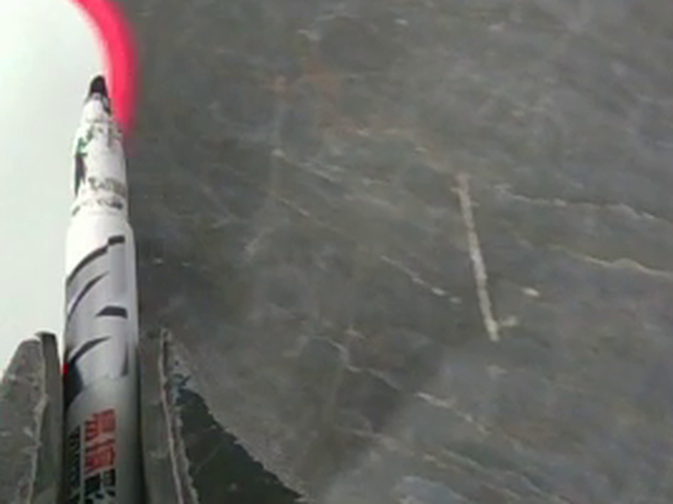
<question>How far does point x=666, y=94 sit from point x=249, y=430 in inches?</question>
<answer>They're about 8.5 inches apart.</answer>
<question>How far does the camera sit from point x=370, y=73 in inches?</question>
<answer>About 18.9 inches from the camera.</answer>
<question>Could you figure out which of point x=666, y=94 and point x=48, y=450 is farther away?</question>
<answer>It's point x=666, y=94.</answer>
